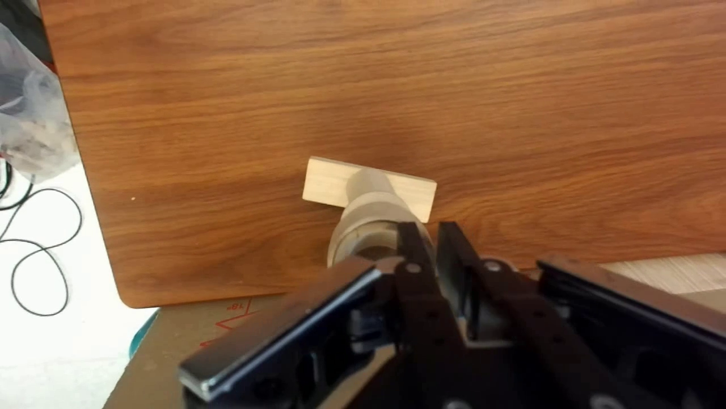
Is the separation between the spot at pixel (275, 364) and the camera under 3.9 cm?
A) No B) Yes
A
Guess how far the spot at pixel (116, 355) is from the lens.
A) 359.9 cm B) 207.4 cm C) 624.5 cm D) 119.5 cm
D
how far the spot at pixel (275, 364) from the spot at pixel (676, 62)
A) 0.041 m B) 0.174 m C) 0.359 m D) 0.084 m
C
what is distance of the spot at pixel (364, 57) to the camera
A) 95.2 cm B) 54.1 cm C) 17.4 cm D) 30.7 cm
D
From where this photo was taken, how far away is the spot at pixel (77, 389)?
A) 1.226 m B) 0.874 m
A
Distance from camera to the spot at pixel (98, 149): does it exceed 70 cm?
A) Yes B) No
B
